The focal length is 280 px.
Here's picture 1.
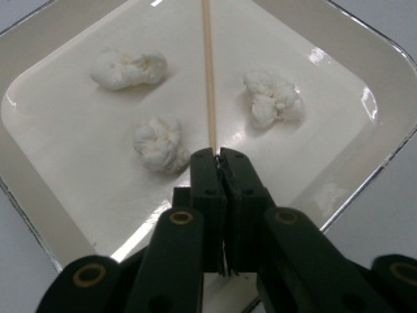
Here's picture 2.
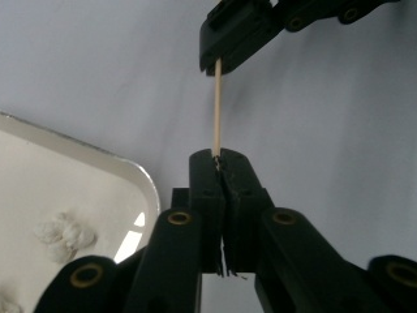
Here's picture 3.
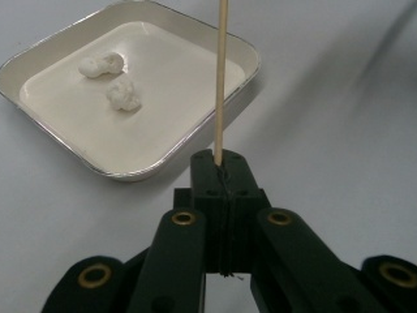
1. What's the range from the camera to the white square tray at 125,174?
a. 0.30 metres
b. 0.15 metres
b. 0.15 metres
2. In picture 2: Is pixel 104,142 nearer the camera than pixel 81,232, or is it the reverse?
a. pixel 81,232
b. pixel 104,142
a. pixel 81,232
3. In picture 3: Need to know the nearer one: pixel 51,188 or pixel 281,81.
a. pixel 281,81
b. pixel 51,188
b. pixel 51,188
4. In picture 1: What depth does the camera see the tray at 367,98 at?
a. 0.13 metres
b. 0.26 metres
a. 0.13 metres
